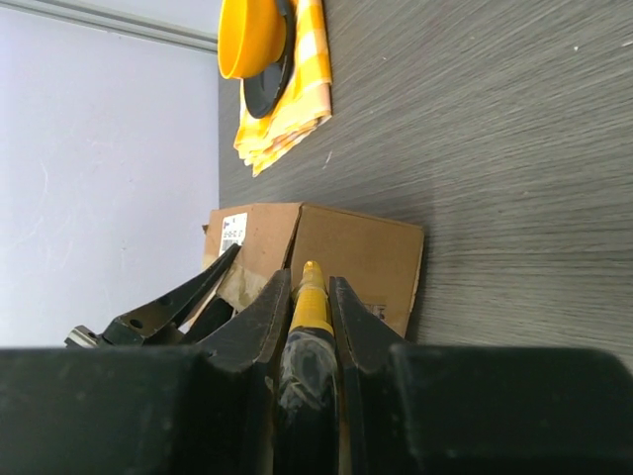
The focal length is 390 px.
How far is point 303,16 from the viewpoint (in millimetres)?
389

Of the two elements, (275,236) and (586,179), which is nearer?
(586,179)

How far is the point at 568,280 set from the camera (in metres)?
0.183

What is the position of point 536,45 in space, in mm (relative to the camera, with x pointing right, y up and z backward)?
(112, 99, -197)

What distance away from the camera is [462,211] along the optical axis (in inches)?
9.39

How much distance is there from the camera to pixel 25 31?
0.665 metres

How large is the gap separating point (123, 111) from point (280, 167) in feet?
1.436

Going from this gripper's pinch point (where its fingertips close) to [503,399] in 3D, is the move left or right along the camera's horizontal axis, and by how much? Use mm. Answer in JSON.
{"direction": "right", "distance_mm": 18}

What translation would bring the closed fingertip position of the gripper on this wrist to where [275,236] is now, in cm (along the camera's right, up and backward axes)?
(-2.4, 1.9, -9.2)

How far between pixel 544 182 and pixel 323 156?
0.759 feet

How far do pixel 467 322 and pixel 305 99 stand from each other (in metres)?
0.264

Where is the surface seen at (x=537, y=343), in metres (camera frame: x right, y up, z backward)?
(0.112, -0.055, -0.196)

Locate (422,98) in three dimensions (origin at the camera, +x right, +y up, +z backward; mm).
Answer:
(73, 97, -269)

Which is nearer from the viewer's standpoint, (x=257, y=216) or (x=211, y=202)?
(x=257, y=216)

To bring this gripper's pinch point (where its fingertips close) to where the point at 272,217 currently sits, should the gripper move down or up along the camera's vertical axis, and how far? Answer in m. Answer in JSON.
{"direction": "up", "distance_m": 0.031}

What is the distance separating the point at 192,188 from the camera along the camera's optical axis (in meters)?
0.797

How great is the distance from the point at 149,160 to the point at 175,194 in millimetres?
80

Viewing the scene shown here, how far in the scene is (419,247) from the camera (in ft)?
0.838

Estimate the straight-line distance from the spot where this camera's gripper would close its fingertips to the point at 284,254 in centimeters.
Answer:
7.5

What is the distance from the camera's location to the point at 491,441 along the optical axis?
2.9 centimetres

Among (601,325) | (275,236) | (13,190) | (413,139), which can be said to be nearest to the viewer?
(601,325)

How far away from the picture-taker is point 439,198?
0.255 metres

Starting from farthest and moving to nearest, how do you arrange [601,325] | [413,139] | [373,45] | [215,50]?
[215,50] → [373,45] → [413,139] → [601,325]

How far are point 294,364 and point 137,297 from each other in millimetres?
758

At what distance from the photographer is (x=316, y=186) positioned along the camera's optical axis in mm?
406

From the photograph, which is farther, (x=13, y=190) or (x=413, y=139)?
(x=13, y=190)

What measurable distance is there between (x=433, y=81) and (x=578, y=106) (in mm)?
101
